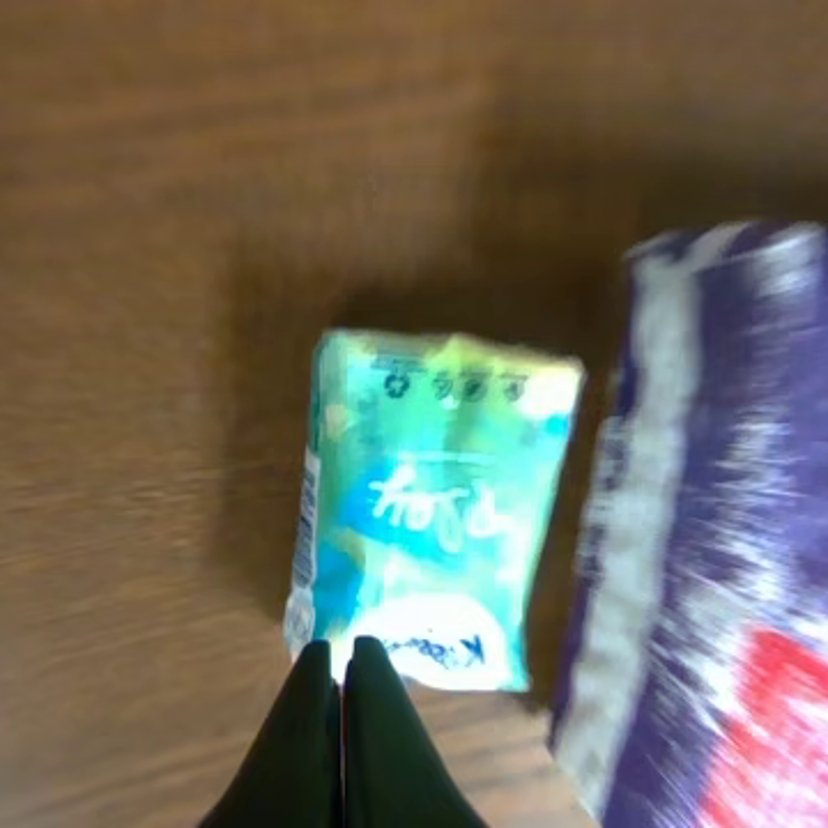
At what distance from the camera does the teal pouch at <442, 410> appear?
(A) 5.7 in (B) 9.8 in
A
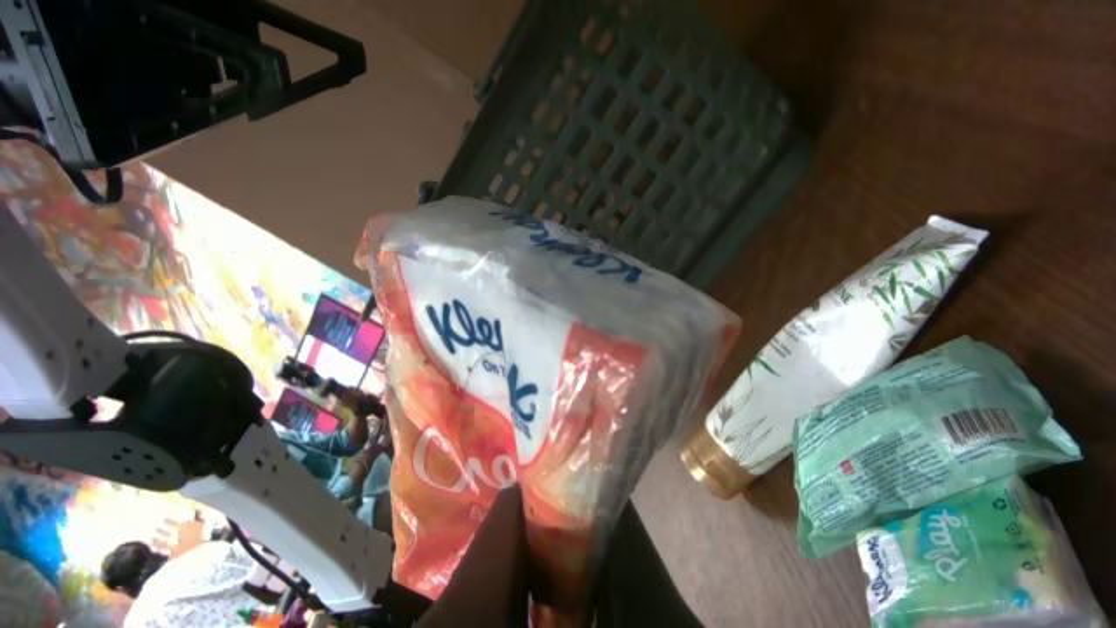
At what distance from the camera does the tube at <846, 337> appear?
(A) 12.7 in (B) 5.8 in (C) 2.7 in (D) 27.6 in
A
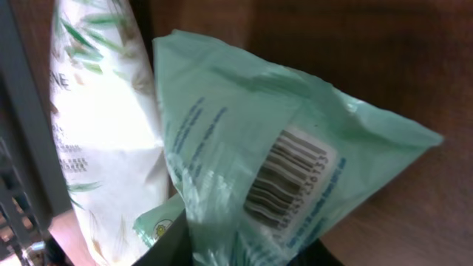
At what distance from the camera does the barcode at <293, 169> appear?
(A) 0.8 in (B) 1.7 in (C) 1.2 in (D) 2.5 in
D
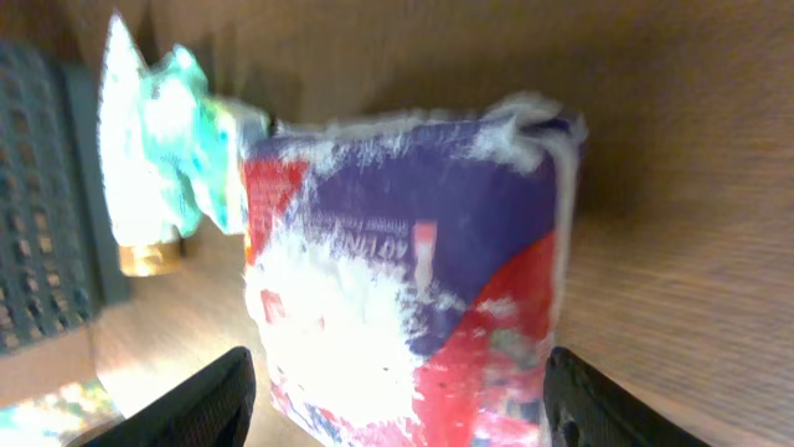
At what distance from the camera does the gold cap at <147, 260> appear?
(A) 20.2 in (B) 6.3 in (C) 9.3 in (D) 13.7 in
D
